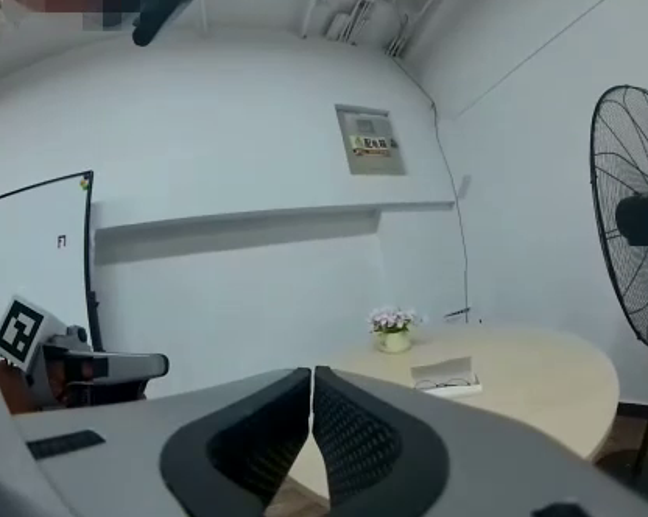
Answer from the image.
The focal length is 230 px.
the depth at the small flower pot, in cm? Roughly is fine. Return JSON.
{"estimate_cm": 85}

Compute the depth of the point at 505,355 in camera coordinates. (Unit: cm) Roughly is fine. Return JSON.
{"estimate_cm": 57}

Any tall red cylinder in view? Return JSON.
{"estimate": false}

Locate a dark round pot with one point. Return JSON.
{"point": null}

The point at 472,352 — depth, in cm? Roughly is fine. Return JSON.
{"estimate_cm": 67}

